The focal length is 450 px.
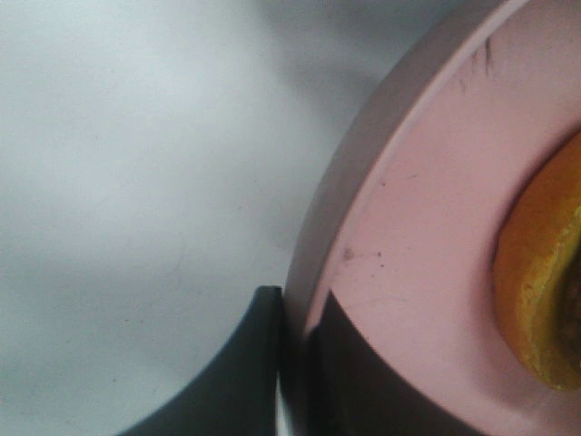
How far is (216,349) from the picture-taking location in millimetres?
264

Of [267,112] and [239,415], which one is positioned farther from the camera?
[267,112]

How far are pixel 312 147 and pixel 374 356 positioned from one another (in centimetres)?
18.7

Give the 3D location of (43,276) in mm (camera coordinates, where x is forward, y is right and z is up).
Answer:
(206, -112, -34)

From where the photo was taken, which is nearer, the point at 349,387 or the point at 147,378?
the point at 349,387

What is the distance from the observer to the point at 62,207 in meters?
0.20

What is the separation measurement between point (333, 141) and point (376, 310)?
0.16 m

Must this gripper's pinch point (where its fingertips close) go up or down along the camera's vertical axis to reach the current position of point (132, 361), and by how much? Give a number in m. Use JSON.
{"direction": "down", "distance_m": 0.053}

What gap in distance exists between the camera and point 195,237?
238mm

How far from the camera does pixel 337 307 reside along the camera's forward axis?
0.333ft

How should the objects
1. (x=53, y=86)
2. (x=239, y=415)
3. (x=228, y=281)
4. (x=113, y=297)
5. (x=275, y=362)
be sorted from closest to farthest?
(x=239, y=415) < (x=275, y=362) < (x=53, y=86) < (x=113, y=297) < (x=228, y=281)

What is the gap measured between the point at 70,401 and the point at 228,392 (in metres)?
0.20

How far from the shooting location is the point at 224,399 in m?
0.07

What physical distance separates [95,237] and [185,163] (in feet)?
0.18

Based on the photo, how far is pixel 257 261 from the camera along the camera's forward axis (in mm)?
262

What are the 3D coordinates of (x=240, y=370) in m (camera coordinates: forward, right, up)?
(0.077, -0.009, -0.029)

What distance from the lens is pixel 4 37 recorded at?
17.6 centimetres

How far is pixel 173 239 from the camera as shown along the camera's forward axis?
0.763ft

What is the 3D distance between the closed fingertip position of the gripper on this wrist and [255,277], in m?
0.15

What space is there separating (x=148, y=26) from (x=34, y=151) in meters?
0.07

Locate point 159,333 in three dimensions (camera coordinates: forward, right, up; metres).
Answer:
(0.243, -0.070, -0.071)

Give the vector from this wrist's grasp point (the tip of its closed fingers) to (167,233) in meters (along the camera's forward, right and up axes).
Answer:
(0.110, -0.063, 0.014)

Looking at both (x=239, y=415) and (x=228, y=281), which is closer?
(x=239, y=415)

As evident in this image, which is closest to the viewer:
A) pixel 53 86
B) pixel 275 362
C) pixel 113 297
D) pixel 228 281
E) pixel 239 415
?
pixel 239 415

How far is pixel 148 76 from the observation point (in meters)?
0.21

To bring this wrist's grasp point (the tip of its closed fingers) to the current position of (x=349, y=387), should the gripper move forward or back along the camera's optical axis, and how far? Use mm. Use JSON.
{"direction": "back", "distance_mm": 48}

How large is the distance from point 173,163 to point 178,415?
0.560ft
